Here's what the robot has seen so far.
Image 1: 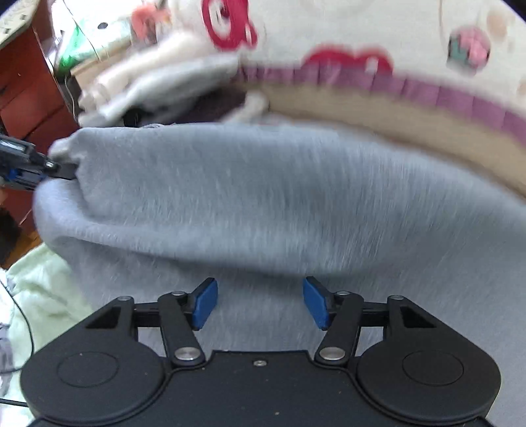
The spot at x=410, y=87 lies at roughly thirty centimetres from the camera.
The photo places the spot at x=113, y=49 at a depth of sixty centimetres.
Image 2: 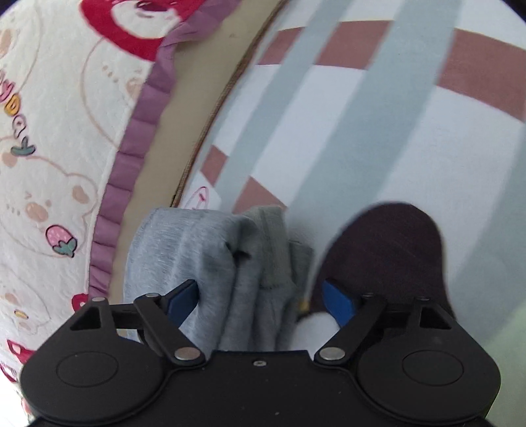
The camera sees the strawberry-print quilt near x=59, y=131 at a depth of twenty-five centimetres.
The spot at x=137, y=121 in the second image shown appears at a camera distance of thirty centimetres.
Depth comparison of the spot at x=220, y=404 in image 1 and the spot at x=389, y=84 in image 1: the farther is the spot at x=389, y=84 in image 1.
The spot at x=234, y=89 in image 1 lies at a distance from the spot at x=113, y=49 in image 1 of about fifty-nine centimetres.
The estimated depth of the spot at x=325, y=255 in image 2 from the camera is fifteen centimetres.
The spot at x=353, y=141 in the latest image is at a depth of fifteen centimetres.
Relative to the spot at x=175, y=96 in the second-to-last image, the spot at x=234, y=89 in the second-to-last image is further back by ten centimetres.
